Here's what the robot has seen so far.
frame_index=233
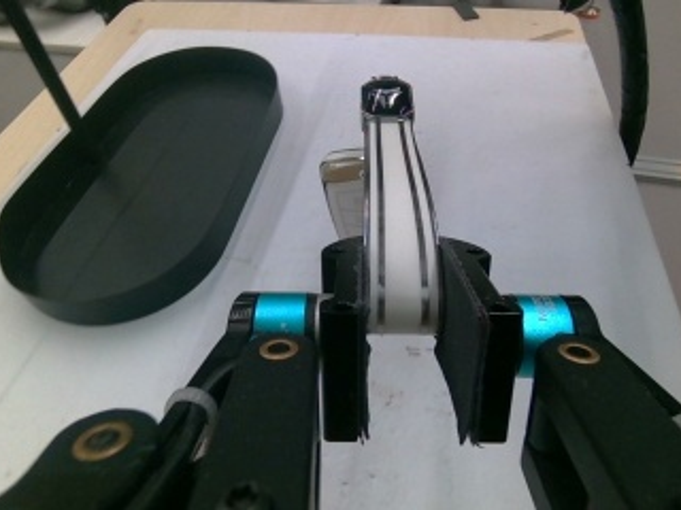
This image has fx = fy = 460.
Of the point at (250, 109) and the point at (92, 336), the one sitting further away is the point at (250, 109).
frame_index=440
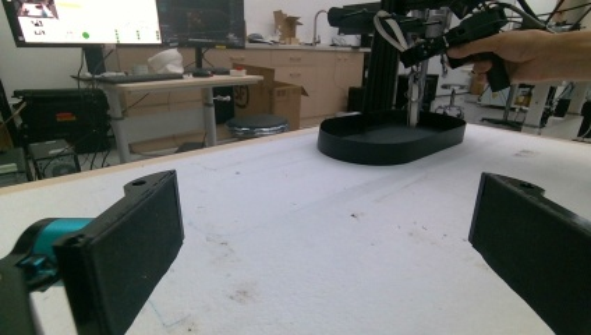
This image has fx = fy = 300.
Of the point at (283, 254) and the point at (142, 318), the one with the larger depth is the point at (283, 254).
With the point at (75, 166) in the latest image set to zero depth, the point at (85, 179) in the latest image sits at -105.0 cm.
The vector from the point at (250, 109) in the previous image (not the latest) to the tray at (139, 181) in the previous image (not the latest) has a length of 12.2 cm.
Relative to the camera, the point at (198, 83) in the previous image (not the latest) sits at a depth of 46.4 cm.
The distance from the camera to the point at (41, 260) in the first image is 33.7 cm.
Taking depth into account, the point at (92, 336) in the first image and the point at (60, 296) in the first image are 4.4 cm apart.
